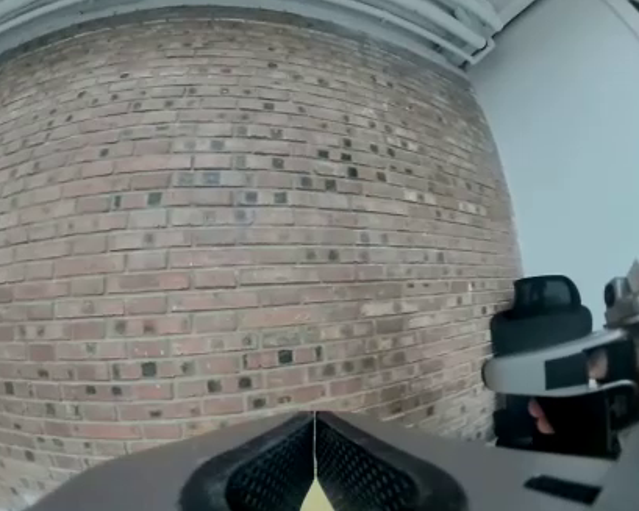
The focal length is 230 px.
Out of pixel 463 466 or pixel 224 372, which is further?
pixel 224 372

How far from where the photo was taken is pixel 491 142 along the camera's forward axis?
1242mm

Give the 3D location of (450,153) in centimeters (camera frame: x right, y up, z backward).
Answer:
(62.9, 50.6, -104.9)

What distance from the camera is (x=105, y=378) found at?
0.44 meters

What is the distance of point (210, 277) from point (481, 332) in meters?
1.10

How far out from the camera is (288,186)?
0.73m

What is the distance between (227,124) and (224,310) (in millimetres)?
595

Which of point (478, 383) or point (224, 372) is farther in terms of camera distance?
point (478, 383)

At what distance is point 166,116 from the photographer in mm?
652

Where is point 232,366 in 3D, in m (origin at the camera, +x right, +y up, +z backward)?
(-0.238, -0.296, -0.565)

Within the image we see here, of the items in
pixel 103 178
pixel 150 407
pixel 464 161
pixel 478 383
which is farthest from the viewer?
pixel 464 161

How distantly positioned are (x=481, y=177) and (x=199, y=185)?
1.30 m

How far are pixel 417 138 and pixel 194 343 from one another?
3.815 ft

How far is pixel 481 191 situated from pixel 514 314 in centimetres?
62.5

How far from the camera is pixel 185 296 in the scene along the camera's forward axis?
56.7 cm

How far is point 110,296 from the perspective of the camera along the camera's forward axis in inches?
19.67

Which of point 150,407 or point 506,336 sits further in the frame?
point 506,336

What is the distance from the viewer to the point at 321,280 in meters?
0.70

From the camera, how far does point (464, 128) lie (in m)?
1.16

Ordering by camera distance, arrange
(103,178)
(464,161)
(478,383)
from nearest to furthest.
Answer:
(103,178) < (478,383) < (464,161)

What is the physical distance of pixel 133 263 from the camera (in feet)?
1.77

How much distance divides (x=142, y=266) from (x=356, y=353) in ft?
2.22

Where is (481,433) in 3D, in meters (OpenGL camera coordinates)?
(0.795, -0.814, -0.800)
